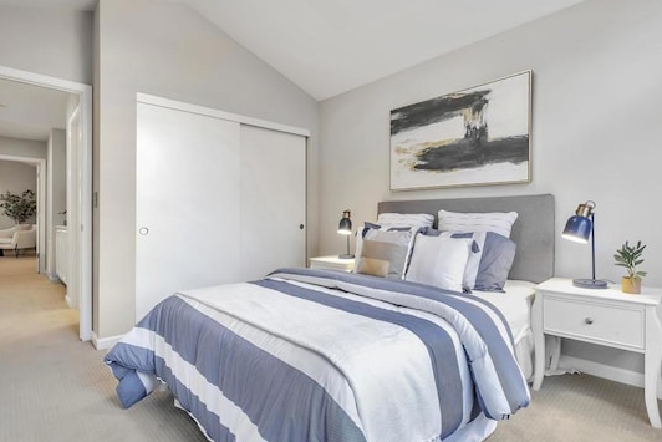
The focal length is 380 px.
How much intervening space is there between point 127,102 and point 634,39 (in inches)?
143

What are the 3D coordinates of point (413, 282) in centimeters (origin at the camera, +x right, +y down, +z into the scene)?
(51, 37, 228)

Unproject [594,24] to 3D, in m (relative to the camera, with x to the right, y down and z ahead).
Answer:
(1.69, -1.26, 2.31)

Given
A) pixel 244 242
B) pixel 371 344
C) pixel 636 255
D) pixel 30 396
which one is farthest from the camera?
pixel 244 242

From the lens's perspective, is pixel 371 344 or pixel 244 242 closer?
pixel 371 344

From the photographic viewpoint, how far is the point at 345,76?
3.83 meters

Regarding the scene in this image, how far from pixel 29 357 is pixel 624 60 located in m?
4.49

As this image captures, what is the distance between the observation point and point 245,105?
12.8 ft

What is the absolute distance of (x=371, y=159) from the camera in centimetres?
381

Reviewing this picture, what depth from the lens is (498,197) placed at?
2.76 meters

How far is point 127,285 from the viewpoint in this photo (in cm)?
320

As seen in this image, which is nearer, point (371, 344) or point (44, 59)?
point (371, 344)

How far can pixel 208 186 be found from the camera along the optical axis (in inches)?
143

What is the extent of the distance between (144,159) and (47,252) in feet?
15.2

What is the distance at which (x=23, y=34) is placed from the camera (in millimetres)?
3025

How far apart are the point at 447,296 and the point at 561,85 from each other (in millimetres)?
1784

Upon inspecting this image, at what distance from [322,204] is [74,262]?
289 centimetres

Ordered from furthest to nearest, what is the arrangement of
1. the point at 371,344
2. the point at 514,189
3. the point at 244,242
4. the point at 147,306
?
the point at 244,242, the point at 147,306, the point at 514,189, the point at 371,344

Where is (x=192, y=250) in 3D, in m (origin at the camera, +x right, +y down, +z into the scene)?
(-1.25, 0.27, 3.55)

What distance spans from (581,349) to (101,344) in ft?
11.5

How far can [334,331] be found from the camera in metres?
1.39

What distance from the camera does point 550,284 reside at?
2.18 m
